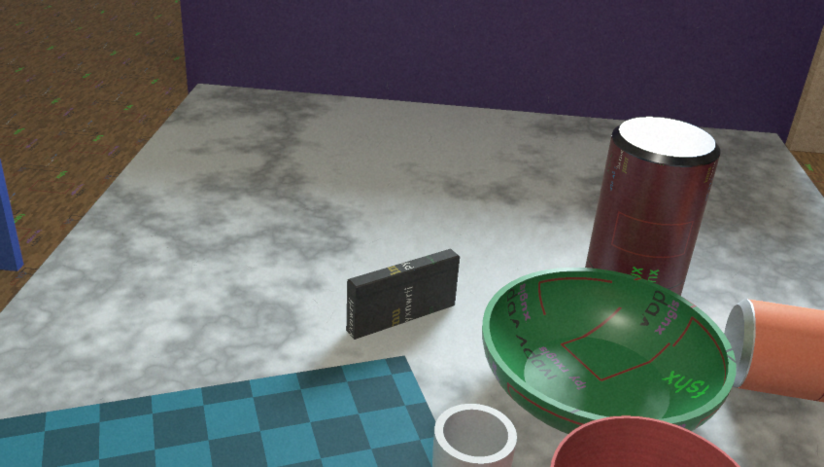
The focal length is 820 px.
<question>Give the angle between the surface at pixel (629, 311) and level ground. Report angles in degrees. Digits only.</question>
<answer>50</answer>
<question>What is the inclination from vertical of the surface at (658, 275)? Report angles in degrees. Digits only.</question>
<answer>0</answer>
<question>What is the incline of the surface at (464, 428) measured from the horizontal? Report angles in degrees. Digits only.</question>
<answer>89</answer>
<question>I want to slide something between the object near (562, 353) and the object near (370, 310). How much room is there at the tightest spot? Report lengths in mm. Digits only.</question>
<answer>42</answer>
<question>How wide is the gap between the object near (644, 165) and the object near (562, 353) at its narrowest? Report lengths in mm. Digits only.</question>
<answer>6</answer>
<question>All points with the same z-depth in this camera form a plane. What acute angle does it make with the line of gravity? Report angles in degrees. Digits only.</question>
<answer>31</answer>
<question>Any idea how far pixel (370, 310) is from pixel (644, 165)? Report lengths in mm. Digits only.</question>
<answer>187</answer>
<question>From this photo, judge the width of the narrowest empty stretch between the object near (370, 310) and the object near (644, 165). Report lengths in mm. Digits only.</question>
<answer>91</answer>
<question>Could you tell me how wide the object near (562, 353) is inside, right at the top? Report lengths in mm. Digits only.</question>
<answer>132</answer>
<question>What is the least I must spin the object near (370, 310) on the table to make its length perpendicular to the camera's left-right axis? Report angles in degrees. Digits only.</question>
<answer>55</answer>
